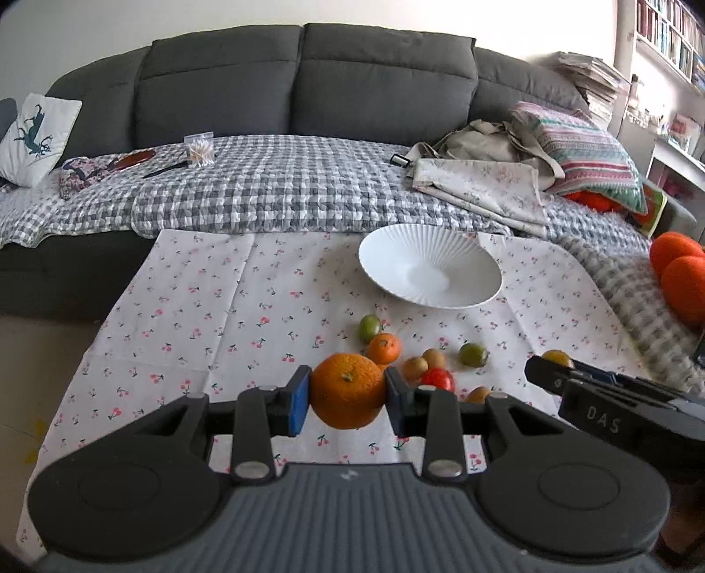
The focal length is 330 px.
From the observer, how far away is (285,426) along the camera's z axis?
3.78 inches

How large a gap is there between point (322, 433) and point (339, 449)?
2.4 centimetres

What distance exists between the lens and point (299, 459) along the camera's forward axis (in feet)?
0.885

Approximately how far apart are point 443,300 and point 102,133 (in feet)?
4.093

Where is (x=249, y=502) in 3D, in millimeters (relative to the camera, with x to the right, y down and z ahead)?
(-18, 38, 50)

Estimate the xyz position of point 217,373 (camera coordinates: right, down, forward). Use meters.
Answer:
(-0.144, 0.084, 0.333)

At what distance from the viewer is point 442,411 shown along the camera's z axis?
8.6 cm

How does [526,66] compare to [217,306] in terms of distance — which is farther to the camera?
[526,66]

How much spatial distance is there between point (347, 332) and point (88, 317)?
73.4cm

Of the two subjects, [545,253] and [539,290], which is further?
[545,253]

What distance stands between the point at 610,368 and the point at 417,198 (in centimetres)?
45.3

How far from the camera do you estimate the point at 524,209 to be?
24.05 inches

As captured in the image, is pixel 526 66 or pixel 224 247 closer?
pixel 224 247

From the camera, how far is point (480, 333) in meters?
0.402

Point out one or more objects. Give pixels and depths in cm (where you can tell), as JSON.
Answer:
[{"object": "grey checked blanket", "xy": [287, 194], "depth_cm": 56.2}, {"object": "small clear box", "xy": [199, 149]}, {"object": "mandarin", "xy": [383, 348], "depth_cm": 34.6}, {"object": "green fruit", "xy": [368, 327], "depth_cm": 37.3}, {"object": "cherry-print cloth", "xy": [211, 318], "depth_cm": 39.7}, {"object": "empty white ribbed bowl", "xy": [397, 247], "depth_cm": 50.8}]

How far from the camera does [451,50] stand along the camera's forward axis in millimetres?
830

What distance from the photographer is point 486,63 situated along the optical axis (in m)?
0.869

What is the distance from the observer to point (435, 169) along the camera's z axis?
70.8cm
